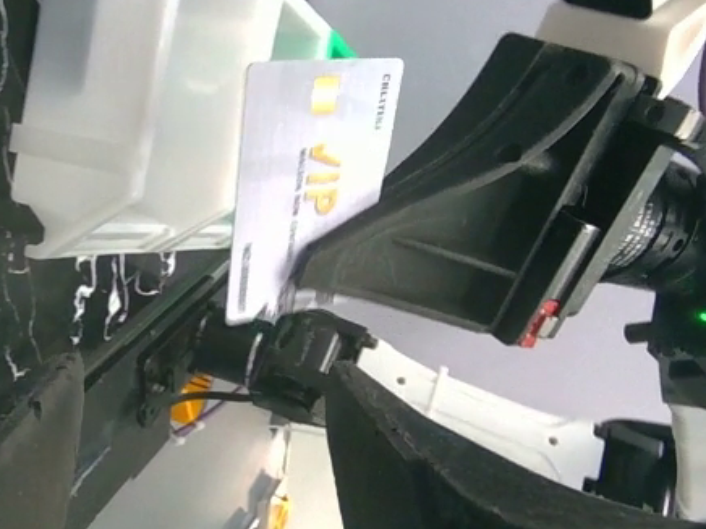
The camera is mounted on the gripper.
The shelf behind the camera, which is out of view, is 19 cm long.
Operator: Can you tell how far the spot at pixel 596,196 is from the camera (centimetres)? Number only.
Robot: 26.4
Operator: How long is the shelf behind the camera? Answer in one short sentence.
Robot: The shelf behind the camera is 19 cm long.
Operator: When you look at this photo, can you tell me which of the two, the spot at pixel 2,125 or the spot at pixel 633,34, is positioned farther away from the camera that took it?
Robot: spot at pixel 2,125
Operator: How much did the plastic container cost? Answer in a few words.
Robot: Can't tell from the photo.
Operator: Which sits in front relative to the camera, the silvery card at pixel 313,186 or the spot at pixel 530,8?
Robot: silvery card at pixel 313,186
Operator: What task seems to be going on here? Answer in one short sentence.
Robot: A robot gripper seems to be handling a card next to a translucent plastic container.
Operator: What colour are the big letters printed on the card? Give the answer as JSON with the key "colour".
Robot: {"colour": "gold"}
